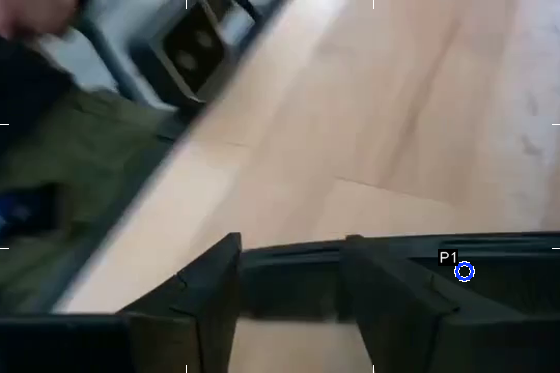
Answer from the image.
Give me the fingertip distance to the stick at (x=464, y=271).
0.054 m
